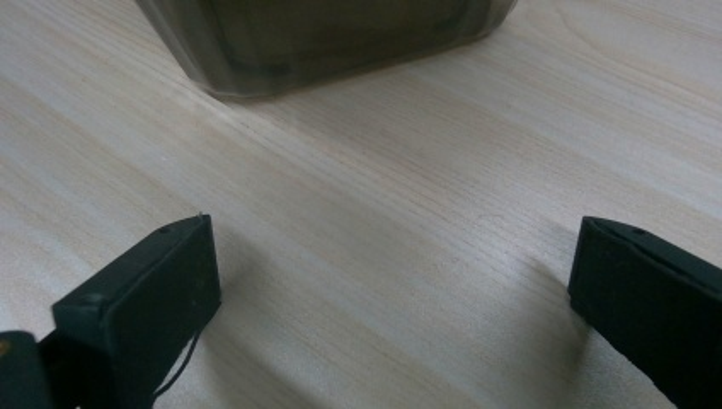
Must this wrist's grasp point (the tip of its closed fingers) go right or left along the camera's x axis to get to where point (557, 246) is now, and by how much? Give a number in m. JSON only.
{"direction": "right", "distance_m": 0.046}

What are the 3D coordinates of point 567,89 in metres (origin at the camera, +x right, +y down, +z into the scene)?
(0.073, -0.041, 0.130)

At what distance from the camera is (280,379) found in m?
0.088

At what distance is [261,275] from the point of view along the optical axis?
0.328ft

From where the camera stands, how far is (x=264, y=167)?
0.115 m

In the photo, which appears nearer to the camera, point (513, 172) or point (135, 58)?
point (513, 172)

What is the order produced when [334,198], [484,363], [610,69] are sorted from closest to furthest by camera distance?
[484,363], [334,198], [610,69]

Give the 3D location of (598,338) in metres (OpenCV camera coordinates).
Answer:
(0.060, 0.034, 0.092)

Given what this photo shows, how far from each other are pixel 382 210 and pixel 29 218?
4.08 inches

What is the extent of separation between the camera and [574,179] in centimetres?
11.3

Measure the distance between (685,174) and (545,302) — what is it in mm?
65

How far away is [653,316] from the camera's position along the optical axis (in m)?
0.065

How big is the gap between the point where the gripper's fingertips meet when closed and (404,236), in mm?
9

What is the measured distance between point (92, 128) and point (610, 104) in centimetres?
17.6

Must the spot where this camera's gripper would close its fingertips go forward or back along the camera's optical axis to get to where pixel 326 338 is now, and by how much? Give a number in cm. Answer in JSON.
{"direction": "back", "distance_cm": 2.0}

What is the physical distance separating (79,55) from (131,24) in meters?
0.023

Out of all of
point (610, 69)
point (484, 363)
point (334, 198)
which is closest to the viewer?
point (484, 363)

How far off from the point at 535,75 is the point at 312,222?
96 mm

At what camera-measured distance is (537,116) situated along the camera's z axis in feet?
0.408

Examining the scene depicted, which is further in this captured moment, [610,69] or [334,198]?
[610,69]

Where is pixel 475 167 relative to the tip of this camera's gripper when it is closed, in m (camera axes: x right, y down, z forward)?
(0.027, -0.018, 0.003)

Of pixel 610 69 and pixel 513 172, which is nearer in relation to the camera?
pixel 513 172

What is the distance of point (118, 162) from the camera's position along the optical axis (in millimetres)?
117

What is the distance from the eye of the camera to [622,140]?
120mm

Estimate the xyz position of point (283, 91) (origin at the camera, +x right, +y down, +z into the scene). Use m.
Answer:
(-0.026, -0.039, 0.127)

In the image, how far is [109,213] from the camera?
0.109 m

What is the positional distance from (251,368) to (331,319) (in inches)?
0.88
